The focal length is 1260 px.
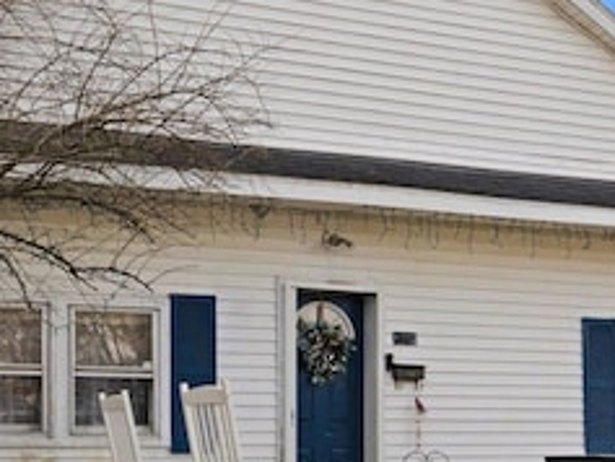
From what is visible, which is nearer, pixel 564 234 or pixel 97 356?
pixel 97 356

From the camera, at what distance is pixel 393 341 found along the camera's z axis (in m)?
9.90

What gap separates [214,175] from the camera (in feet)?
28.1

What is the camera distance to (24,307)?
878 cm

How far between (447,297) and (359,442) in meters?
1.37

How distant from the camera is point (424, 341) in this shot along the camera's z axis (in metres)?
10.0

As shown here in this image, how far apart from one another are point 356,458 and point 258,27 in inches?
136

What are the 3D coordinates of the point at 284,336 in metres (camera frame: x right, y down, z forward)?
(-0.18, 0.80, 9.51)

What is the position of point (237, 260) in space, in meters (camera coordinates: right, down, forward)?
(-0.52, 0.22, 9.40)

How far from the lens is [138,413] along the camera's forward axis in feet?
29.8

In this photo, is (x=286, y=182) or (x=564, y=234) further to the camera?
(x=564, y=234)

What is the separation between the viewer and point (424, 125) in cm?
1033

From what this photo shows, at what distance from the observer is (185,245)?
9224mm

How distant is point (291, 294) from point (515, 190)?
1991mm

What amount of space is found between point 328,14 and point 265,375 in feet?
9.61

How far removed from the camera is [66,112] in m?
8.72

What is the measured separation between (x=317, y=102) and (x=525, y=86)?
1997 mm

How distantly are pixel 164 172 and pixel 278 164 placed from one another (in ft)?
3.90

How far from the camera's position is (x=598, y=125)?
11071 mm

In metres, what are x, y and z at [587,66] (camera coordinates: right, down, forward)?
(2.46, -1.44, 11.10)

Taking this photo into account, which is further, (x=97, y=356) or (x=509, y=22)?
(x=509, y=22)
